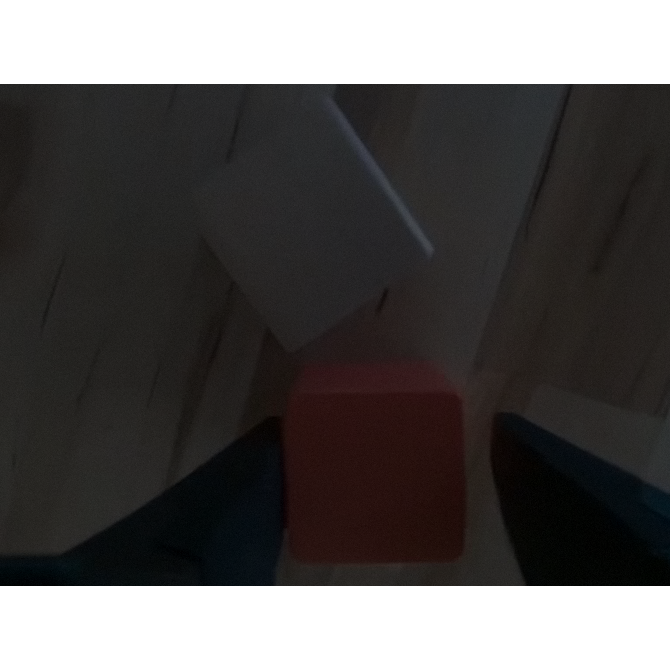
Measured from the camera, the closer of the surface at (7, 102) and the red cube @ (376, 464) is the red cube @ (376, 464).
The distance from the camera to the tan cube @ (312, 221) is 9 cm.
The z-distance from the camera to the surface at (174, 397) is 12 cm.
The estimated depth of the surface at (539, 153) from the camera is 12 cm.
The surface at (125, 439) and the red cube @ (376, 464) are 6 cm apart.
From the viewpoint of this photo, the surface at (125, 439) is 13 cm away.
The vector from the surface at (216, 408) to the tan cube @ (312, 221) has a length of 5 cm.
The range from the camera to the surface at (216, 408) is 12 cm.
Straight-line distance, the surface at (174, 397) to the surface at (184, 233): 4 cm.
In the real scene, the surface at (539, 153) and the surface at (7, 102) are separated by 11 cm, point to point.
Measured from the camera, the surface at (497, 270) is 12 cm away.
